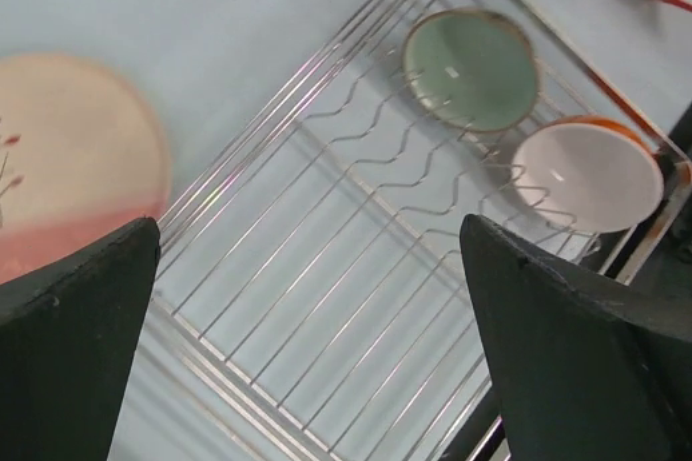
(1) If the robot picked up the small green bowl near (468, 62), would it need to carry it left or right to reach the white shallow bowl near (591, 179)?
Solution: Right
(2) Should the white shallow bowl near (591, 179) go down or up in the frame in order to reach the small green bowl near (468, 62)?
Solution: Up
